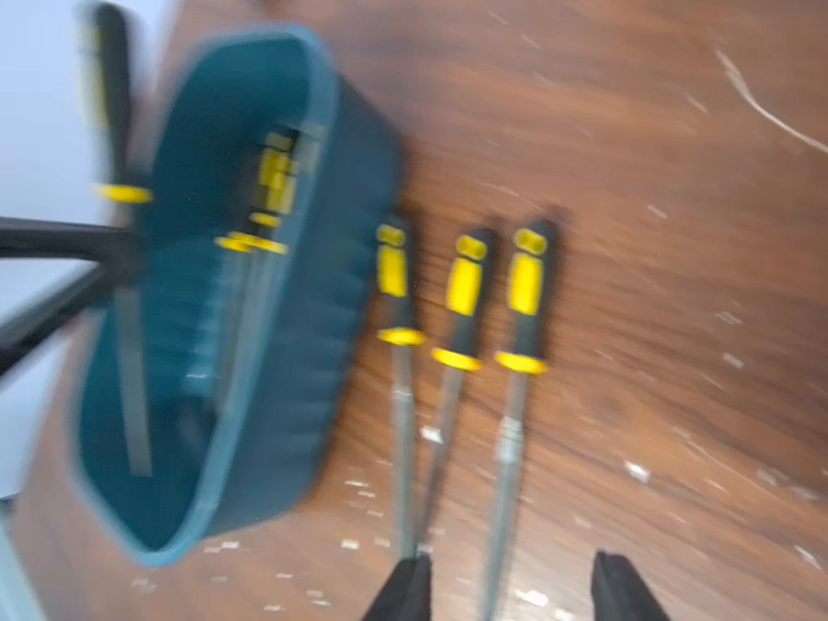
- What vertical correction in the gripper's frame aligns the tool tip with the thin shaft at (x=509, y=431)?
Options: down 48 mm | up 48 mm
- down 48 mm
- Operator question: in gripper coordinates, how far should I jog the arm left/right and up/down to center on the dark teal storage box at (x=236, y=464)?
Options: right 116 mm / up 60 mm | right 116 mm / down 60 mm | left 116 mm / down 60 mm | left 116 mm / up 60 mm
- left 116 mm / down 60 mm
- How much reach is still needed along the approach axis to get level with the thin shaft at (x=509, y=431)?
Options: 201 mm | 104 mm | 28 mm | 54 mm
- 104 mm
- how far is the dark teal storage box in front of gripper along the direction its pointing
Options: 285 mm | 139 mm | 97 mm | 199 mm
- 97 mm
